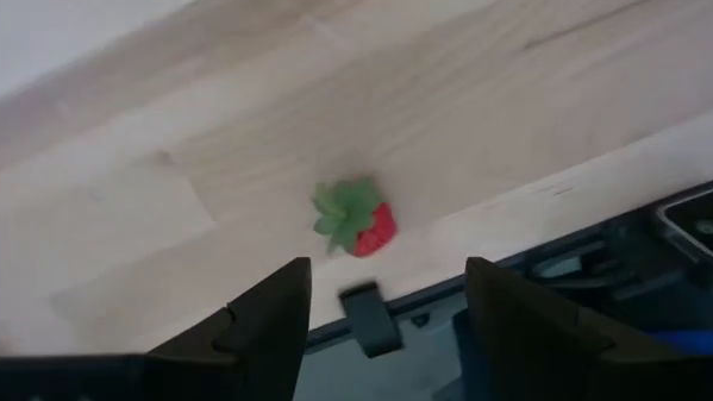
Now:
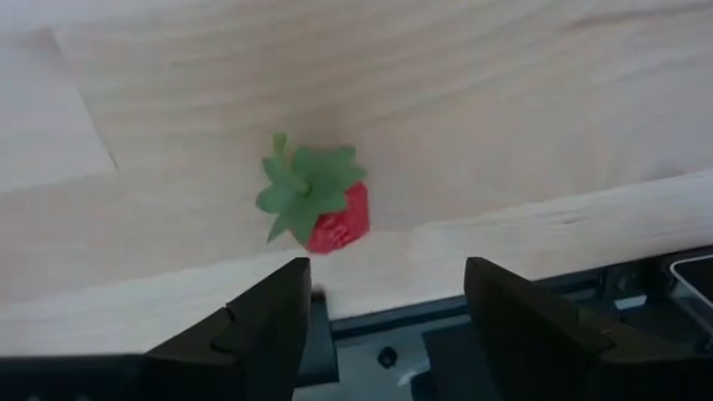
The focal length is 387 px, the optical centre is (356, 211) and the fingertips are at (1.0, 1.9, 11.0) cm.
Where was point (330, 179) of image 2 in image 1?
[360, 206]
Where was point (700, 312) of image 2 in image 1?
[684, 246]
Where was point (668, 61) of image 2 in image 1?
[609, 54]
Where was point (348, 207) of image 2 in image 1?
[376, 223]
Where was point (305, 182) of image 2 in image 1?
[344, 211]
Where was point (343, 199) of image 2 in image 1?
[371, 219]
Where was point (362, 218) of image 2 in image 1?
[390, 226]
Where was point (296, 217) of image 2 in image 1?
[343, 235]
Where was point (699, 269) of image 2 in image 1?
[685, 209]
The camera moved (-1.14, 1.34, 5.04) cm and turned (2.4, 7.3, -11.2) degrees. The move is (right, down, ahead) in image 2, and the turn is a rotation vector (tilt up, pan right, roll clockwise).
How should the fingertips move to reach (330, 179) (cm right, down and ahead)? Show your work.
Match in image 1: (360, 206)
Lens distortion: small
With the camera's turn undone = (360, 206) rotated by (-2.4, -7.3, 11.2) degrees = (310, 218)
Parallax in y = 218 - 179 = 39 px
Pixels from centre = 218 - 211 = 7 px
Depth = (focal length * move down - pixels from centre * move ahead) / parallax = (387 * 1.34 - 7 * 5.04) / 39 = (518.58 - 35.28) / 39 = 483.3 / 39 = 12.4 cm
Right of the camera = (x - centre x) * depth / focal length = (330 - 356) * 12.4 / 387 = -0.8 cm
Down from the camera = (y - centre y) * depth / focal length = (179 - 211) * 12.4 / 387 = -1.0 cm
Offset = (right, down, depth) - fingertips = (-0.8, -1.0, 12.4) - (1.0, 1.9, 11.0) = (-1.8, -2.9, 1.4) cm
Between the fingers? no
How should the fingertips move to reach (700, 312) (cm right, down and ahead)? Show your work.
Match in image 1: (684, 246)
Lens distortion: small
With the camera's turn undone = (684, 246) rotated by (-2.4, -7.3, 11.2) degrees = (596, 312)
Parallax in x = 596 - 700 = -104 px
Pixels from centre = 596 - 356 = 240 px
Depth = (focal length * move right - pixels from centre * move ahead) / parallax = (387 * (-1.14) - 240 * 5.04) / (-104) = (-441.18 - 1209.6) / (-104) = -1650.78 / (-104) = 15.9 cm
Right of the camera ≈ 14.3 cm
Down from the camera ≈ 4.2 cm
Offset = (right, down, depth) - fingertips = (14.3, 4.2, 15.9) - (1.0, 1.9, 11.0) = (13.3, 2.3, 4.9) cm
Between the fingers? no
